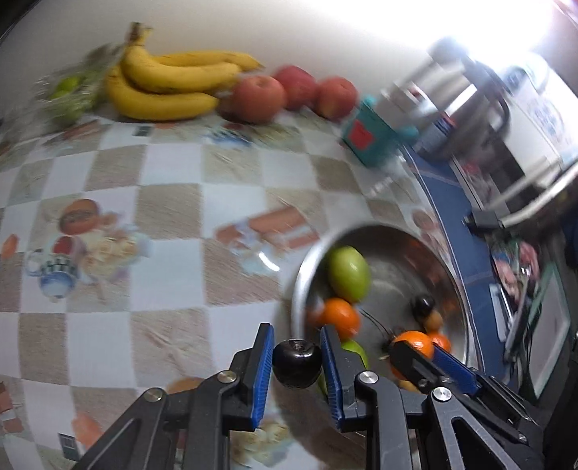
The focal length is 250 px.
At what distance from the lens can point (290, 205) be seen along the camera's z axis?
0.864 feet

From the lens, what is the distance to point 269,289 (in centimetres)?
21.2

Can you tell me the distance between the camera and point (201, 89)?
0.857ft

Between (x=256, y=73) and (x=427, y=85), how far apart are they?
14.58 inches

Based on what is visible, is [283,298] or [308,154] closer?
[283,298]

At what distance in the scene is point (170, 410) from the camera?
56 millimetres

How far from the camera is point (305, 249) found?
0.801 ft

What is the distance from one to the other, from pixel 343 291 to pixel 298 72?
33.0 cm

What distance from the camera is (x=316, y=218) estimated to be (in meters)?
0.266

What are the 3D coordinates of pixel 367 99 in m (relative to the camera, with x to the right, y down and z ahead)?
(0.109, -0.198, 0.300)

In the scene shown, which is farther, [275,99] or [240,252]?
[275,99]

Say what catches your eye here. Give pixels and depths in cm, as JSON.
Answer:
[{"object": "counter", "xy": [170, 208], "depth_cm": 21.4}, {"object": "dark plum", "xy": [297, 363], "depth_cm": 10.3}]

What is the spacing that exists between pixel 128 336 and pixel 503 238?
0.690 meters

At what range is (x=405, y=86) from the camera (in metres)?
0.237

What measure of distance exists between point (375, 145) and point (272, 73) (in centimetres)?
21.8

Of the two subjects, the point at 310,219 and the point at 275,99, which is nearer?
the point at 310,219

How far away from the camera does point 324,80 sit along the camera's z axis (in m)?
0.355

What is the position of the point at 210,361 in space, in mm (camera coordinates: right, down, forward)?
(-62, 97, 166)
